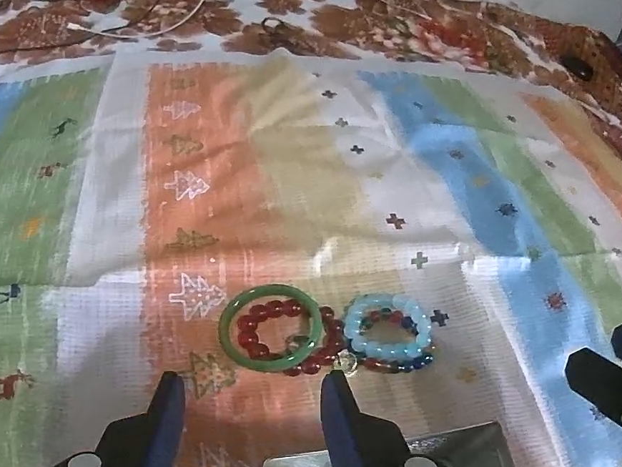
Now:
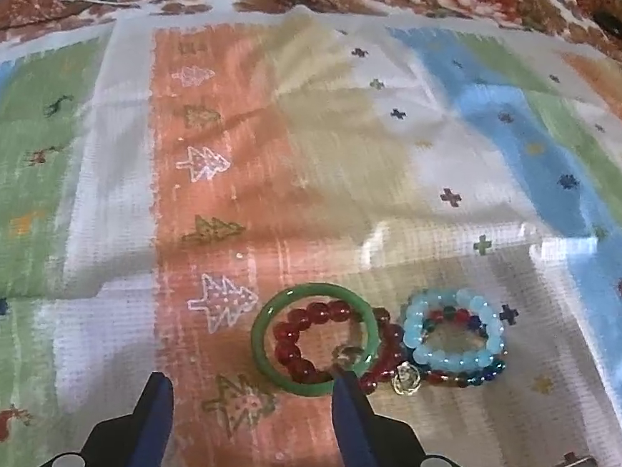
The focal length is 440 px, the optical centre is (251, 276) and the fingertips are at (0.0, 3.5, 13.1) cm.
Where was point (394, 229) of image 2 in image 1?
[341, 244]
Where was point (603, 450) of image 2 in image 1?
[523, 432]
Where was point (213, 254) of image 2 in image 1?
[191, 259]
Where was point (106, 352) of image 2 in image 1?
[99, 331]
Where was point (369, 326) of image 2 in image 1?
[315, 320]
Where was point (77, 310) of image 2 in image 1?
[77, 296]
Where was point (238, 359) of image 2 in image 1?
[207, 341]
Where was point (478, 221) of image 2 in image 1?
[417, 240]
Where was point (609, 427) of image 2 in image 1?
[530, 414]
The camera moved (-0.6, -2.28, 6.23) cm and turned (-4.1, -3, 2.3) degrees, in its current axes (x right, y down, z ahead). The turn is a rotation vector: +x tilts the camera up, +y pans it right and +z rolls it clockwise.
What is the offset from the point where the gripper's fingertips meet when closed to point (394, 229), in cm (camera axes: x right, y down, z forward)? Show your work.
In image 1: (341, 244)
Lens distortion: too large to triangulate
Estimated depth: about 29.2 cm
Right of the camera: about 9.9 cm
Down from the camera: about -3.3 cm
Offset = (right, down, depth) - fingertips = (9.9, -3.3, 29.2) - (0.0, 3.5, 13.1) = (9.9, -6.8, 16.1) cm
Would closing now pinch that exact spot? no
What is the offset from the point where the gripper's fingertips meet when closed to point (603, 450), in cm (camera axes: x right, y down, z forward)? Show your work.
In image 1: (523, 432)
Lens distortion: too large to triangulate
Estimated depth: about 19.5 cm
Right of the camera: about 22.2 cm
Down from the camera: about 11.0 cm
Offset = (right, down, depth) - fingertips = (22.2, 11.0, 19.5) - (0.0, 3.5, 13.1) = (22.2, 7.5, 6.4) cm
Would closing now pinch that exact spot? no
